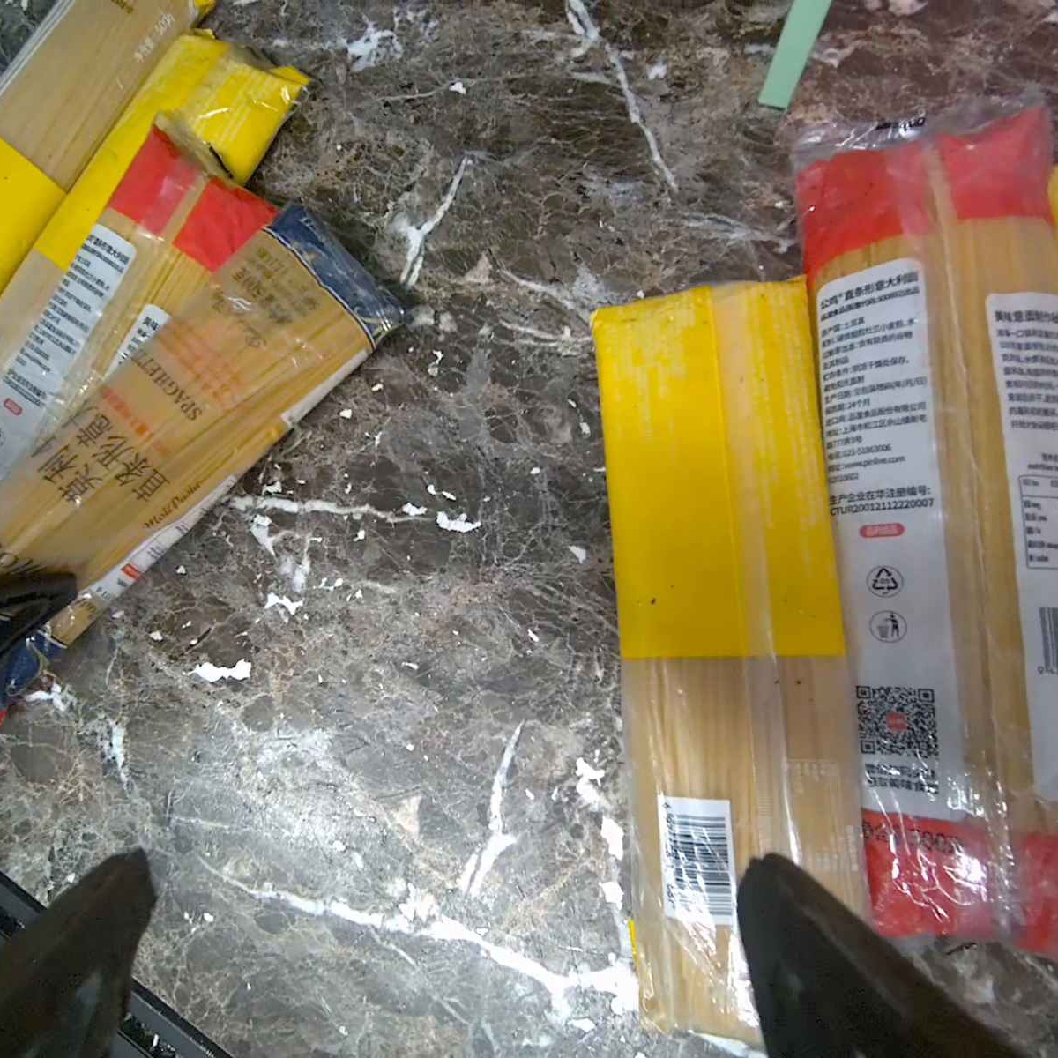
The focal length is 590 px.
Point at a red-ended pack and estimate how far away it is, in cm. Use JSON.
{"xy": [957, 472], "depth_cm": 21.0}
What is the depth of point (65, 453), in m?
0.258
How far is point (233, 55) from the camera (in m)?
0.325
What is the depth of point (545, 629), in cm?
26.5
